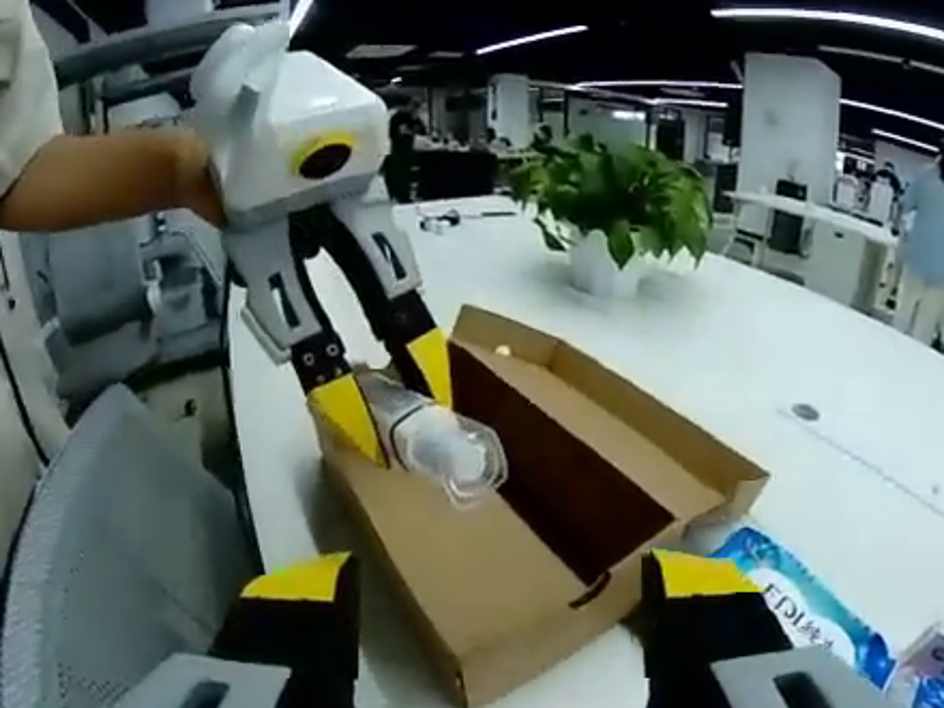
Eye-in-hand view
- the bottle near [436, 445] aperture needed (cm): 2.9
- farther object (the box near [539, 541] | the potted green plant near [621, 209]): potted green plant
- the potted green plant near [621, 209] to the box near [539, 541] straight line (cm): 55.8
